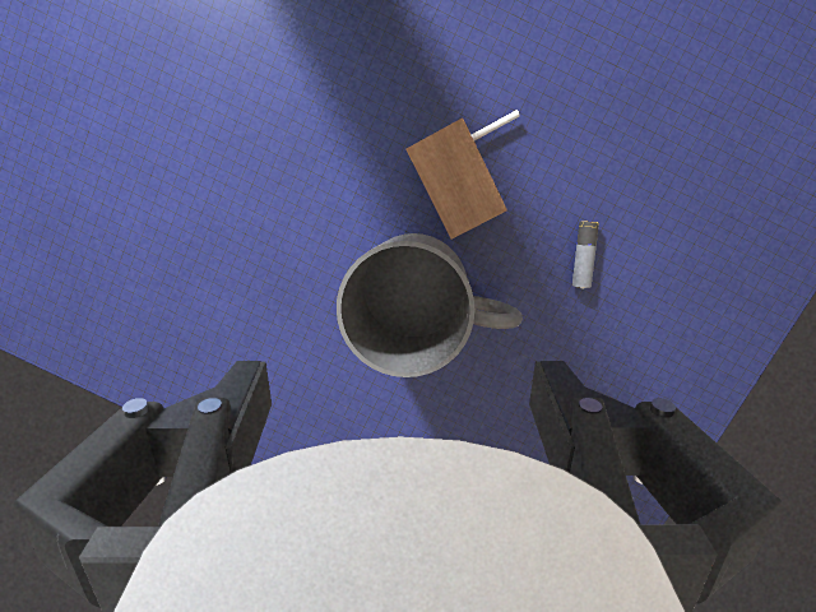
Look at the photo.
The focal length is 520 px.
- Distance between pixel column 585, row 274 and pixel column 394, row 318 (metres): 0.152 m
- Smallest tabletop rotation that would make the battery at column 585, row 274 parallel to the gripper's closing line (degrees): 87 deg
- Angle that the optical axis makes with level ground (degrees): 79 deg
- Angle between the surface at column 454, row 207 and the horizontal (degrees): 0 deg
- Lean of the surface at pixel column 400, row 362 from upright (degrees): 0 deg
